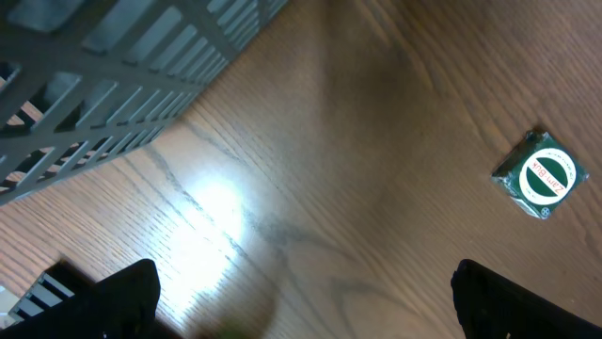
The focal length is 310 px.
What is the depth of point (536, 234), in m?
0.334
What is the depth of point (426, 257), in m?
0.333
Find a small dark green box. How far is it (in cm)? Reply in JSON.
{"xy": [540, 173], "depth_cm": 29.8}
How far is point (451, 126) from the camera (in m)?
0.313
